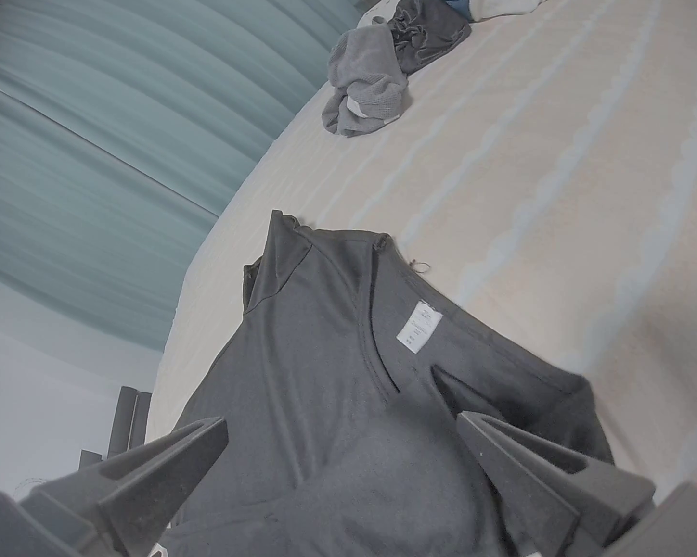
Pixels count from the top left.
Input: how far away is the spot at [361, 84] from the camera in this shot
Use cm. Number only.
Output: 32.1
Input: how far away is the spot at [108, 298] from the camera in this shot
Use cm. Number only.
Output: 145.6
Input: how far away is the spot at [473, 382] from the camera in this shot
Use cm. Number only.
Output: 12.5
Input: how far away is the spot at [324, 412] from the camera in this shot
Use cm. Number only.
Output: 18.3
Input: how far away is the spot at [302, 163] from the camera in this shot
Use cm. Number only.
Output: 53.2
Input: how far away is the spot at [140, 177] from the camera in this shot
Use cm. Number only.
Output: 112.8
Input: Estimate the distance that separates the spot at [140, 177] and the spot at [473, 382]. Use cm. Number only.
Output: 175.6
